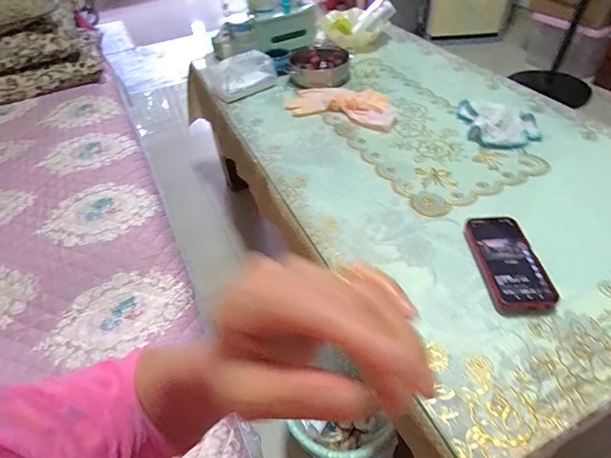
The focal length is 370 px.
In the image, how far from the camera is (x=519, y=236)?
571mm

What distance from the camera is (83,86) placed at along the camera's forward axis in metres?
1.319

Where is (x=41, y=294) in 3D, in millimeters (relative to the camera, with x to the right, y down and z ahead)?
(-488, 121, 688)

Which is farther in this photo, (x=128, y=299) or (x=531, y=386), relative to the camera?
(x=128, y=299)

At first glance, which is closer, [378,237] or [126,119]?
[378,237]

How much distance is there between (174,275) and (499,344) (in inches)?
22.56

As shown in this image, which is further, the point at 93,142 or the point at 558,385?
the point at 93,142

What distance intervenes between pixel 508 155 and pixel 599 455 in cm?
65.4

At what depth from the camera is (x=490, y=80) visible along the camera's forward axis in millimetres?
985

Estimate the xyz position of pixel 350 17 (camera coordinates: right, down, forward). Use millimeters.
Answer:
(158, -743, 1306)

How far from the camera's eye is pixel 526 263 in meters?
0.533

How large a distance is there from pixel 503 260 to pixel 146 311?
23.50 inches

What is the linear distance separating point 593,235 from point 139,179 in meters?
0.940

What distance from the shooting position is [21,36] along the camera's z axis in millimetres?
1189

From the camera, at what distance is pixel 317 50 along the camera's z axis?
106.4cm

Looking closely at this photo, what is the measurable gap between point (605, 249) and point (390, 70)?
75.0cm

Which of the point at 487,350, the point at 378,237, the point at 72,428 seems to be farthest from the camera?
the point at 378,237

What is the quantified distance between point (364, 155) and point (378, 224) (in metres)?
0.206

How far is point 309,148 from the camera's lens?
80.1 cm

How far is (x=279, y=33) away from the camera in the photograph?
3.754 feet

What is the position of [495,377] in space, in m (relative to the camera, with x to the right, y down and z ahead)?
(0.228, 0.178, 0.446)

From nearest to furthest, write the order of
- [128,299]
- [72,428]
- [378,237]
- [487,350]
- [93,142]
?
[72,428] < [487,350] < [378,237] < [128,299] < [93,142]

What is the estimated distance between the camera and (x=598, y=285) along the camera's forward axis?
52.7cm
